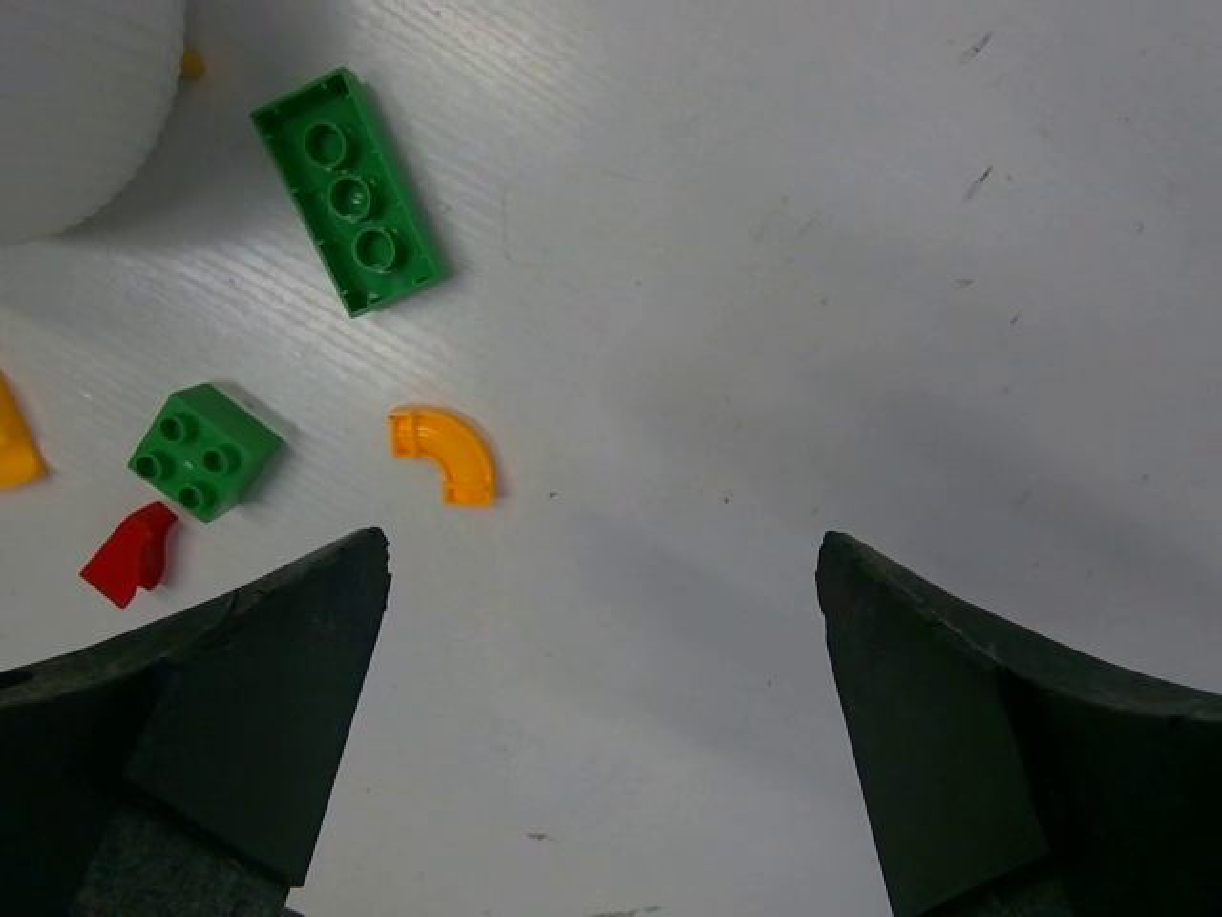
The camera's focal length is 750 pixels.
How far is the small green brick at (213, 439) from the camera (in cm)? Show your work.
Actual span ≈ 3.7 cm
Edges: (171, 499), (240, 403)
Span in the image = √((240 − 171)² + (499 − 403)²) = 118 px
Depth = focal length × actual span / span in the image = 750 × 3.7 / 118 = 23.5 cm
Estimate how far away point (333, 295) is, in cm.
24.0
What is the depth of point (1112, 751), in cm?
5.8
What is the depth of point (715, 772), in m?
0.282
